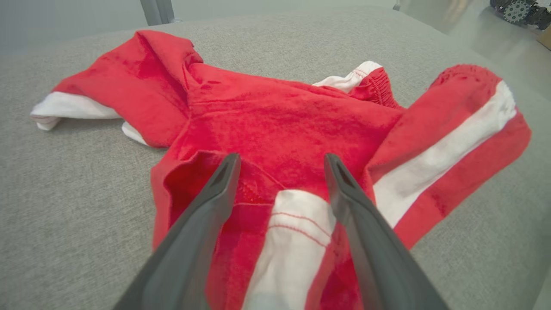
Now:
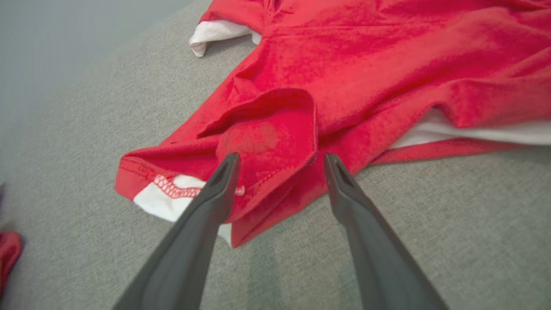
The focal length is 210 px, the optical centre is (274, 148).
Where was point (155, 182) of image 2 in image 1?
out of view
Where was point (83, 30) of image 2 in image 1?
out of view
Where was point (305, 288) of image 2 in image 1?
out of view
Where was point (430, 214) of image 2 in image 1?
out of view
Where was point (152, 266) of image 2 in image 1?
on the gripper
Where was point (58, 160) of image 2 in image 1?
out of view
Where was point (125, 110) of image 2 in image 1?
out of view
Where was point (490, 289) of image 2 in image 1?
out of view
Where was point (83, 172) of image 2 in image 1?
out of view
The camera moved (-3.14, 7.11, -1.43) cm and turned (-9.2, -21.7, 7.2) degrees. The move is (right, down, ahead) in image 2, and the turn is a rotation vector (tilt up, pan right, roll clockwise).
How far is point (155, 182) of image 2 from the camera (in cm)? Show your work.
In image 1: out of view, so can't triangulate
Estimated depth ≈ 11.1 cm
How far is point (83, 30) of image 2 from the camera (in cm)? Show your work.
In image 1: out of view, so can't triangulate
Estimated depth ≈ 48.3 cm
